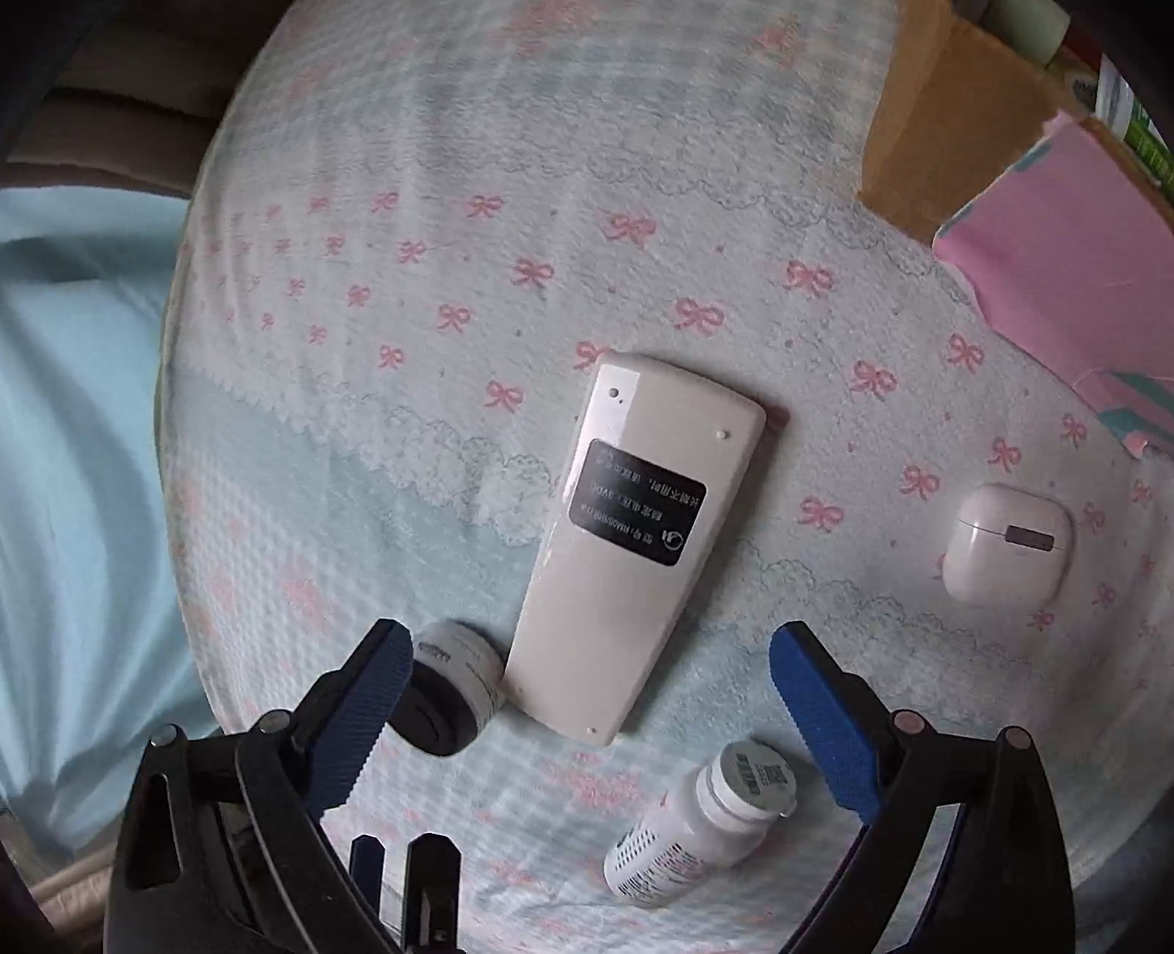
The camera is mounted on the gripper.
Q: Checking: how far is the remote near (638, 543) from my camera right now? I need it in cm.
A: Around 14.4cm
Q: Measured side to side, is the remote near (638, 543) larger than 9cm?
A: No
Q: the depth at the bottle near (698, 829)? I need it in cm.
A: Around 13.8cm
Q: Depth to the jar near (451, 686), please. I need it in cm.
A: Around 16.9cm
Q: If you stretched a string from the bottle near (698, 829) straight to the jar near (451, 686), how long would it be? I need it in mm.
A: Around 116mm
